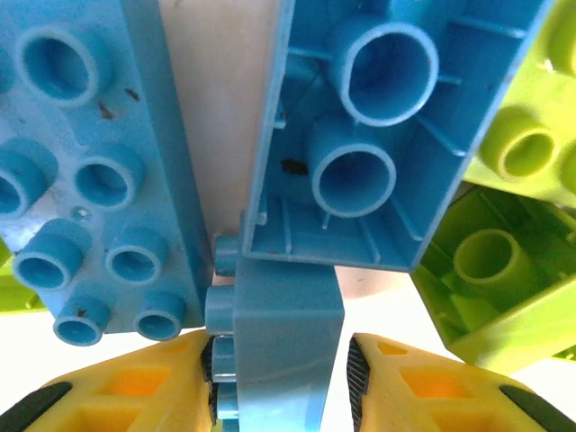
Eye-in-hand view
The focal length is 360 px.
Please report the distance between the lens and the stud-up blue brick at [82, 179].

Maybe 5.3 cm.

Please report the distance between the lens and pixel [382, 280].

Maybe 9.9 cm.

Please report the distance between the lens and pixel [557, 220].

Maybe 6.5 cm.

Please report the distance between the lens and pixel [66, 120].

Maybe 5.1 cm.

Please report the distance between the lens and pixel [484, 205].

Maybe 8.0 cm.

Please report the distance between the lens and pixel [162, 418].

Maybe 5.4 cm.

